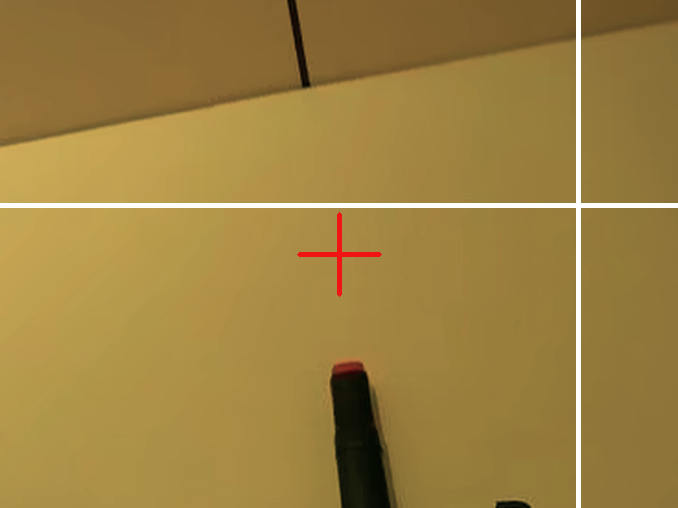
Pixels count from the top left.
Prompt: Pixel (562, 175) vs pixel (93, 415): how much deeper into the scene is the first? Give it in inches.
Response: by 2.7 inches

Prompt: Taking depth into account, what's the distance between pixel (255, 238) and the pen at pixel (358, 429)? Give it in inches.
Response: About 4.9 inches apart.

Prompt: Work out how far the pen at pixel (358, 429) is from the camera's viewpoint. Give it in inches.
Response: About 9.3 inches from the camera.

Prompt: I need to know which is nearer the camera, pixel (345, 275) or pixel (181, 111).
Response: Pixel (345, 275), it seems.

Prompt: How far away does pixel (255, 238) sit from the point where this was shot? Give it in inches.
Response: The camera is 13.1 inches from pixel (255, 238).

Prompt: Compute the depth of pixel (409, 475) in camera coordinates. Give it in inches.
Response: Approximately 9.5 inches.

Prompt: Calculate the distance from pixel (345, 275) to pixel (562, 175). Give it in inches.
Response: Straight line: 4.5 inches.

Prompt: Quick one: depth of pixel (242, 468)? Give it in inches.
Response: 9.8 inches, roughly.

